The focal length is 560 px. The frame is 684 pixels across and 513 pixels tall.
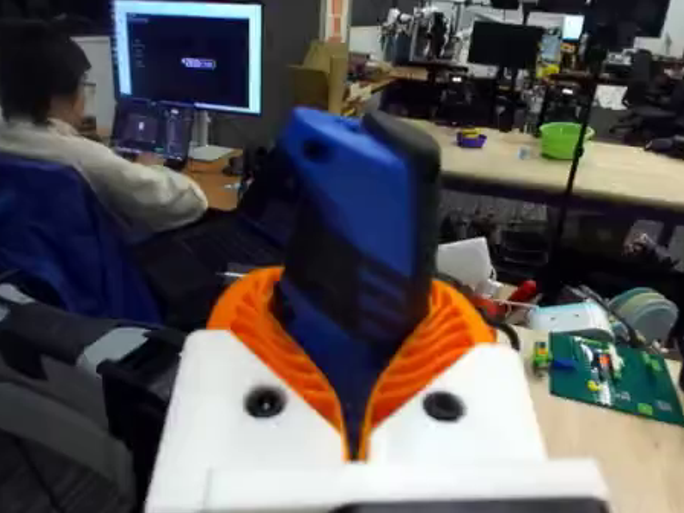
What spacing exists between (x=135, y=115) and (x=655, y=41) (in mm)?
6797

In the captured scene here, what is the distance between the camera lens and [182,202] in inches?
55.01

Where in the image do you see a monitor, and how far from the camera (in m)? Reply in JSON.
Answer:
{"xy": [190, 57], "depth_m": 1.848}

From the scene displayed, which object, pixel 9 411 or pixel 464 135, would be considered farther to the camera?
pixel 464 135

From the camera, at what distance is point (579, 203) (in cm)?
206.2

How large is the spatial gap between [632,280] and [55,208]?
2.01 m

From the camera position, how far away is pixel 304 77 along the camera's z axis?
218.5 centimetres

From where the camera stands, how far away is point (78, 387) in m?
0.40

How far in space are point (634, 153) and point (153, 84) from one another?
2.16 metres

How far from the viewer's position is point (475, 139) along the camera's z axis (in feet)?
8.03

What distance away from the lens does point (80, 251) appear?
130.0cm

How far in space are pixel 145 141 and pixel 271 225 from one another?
0.98 m

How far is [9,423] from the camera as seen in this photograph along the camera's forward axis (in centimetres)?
45.1

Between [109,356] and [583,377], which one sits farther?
[583,377]

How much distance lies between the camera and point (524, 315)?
1.01m

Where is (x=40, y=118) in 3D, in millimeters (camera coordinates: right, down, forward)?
(-766, -351, 1406)

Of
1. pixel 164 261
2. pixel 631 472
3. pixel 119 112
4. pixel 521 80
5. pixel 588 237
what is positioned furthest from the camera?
pixel 521 80

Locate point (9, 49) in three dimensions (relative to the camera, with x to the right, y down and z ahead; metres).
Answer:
(-0.818, -0.510, 1.361)
